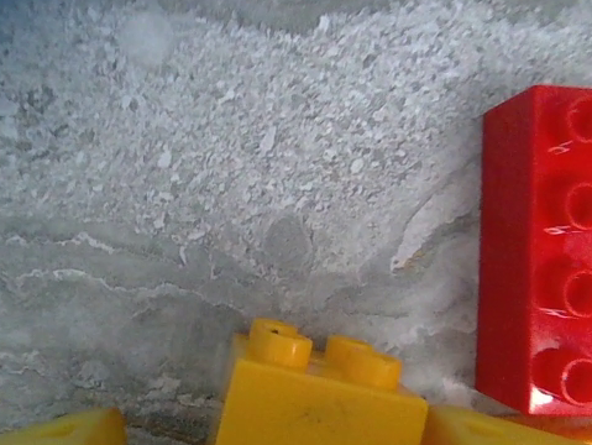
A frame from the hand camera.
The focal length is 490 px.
[request] Camera distance of the spot at pixel (210, 383)?
A: 4.0in B: 2.1in
[reply] A
[request] Find the distance between the spot at pixel (207, 176) and the spot at pixel (235, 328).
A: 0.3in B: 0.1in C: 1.3in D: 0.6in
[reply] C
[request] Tell me if the spot at pixel (368, 135) is beyond 1.9in from the camera.
A: No B: Yes
[reply] B
[request] Work out how far the spot at pixel (302, 286) is from the camera's viewpoint.
A: 13.2in B: 4.2in C: 7.5in
[reply] B
